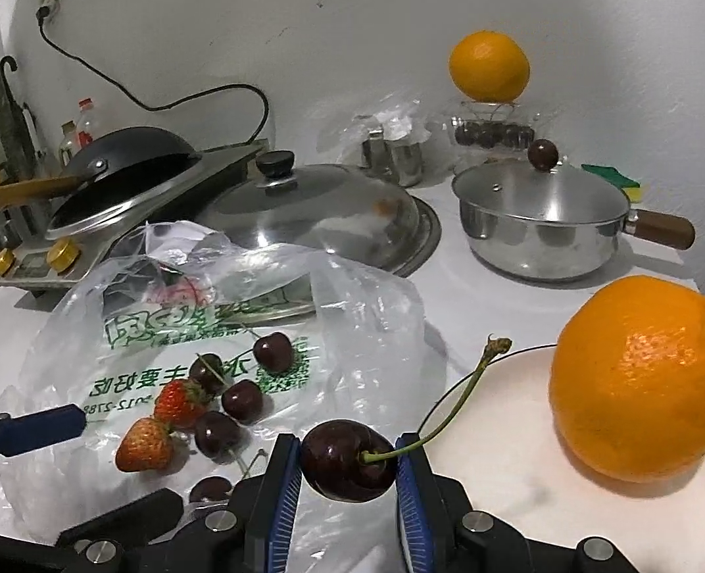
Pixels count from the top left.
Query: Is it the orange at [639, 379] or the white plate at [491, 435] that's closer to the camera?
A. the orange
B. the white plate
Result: A
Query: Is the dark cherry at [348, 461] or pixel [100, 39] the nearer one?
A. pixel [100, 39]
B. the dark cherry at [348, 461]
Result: B
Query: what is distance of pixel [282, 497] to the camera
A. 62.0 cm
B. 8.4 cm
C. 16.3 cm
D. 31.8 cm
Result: B
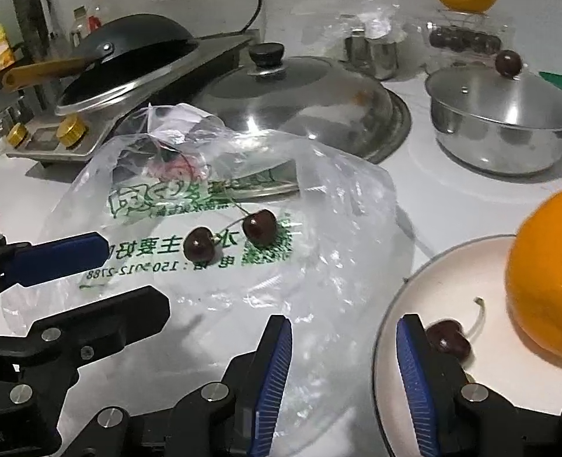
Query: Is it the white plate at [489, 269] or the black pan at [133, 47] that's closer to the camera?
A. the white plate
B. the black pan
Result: A
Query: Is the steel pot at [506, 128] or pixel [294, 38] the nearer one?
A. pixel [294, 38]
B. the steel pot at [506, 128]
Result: B
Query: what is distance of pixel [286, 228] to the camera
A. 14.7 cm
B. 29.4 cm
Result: B
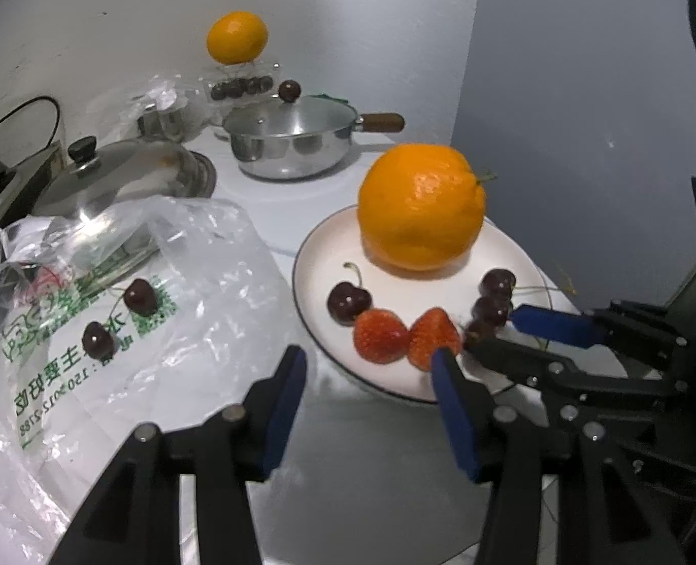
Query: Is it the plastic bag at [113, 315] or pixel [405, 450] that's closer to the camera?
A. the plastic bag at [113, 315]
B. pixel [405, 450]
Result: B
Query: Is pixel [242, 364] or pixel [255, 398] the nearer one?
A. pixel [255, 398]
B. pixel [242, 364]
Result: A
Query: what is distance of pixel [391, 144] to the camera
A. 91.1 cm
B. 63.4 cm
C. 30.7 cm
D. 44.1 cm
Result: D
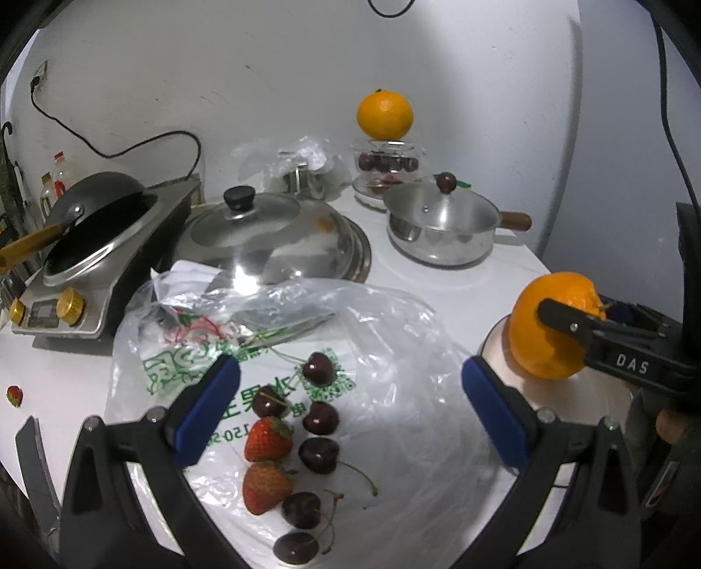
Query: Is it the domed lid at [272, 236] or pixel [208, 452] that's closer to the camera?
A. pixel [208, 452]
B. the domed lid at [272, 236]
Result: A
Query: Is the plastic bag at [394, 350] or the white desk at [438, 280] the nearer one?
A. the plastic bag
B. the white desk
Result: A
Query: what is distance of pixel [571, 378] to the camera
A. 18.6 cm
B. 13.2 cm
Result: A
